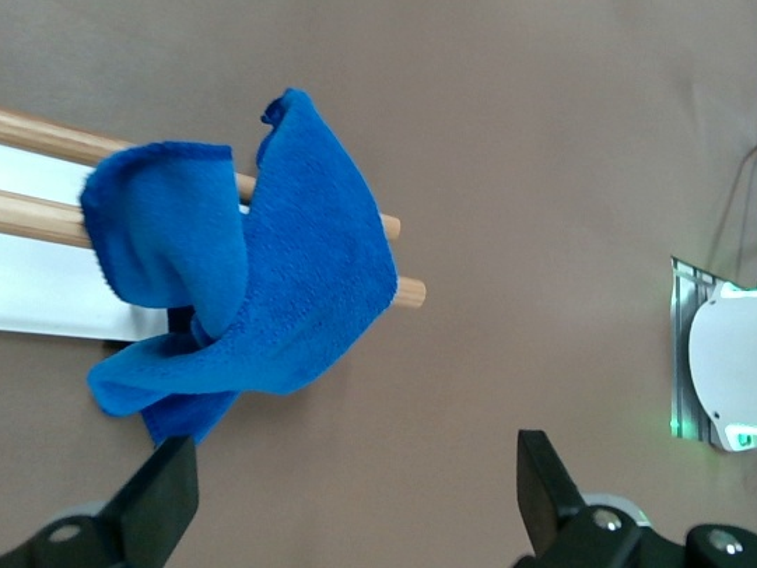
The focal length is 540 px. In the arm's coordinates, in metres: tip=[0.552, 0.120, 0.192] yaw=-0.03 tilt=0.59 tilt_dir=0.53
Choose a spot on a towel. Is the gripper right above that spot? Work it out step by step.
Towel: pixel (284, 281)
Where the gripper would land: (223, 402)
Error right in the picture ≈ -0.004 m
Error up in the picture ≈ 0.057 m
Picture right, in the arm's axes = (cos(yaw), sin(yaw)) = (cos(-0.03), sin(-0.03)) = (1.000, -0.030)
Picture up, in the arm's axes = (-sin(yaw), cos(yaw)) = (0.030, 1.000)
Move = error right × picture right + error up × picture up = -0.004 × (1.000, -0.030) + 0.057 × (0.030, 1.000) = (-0.002, 0.057) m
Goal = tip + move = (0.552, 0.120) + (-0.002, 0.057) = (0.550, 0.177) m
Distance to move = √((-0.002)² + 0.057²) = 0.057 m
Lined up (within 0.02 m)? 0.057 ≥ 0.02, so no
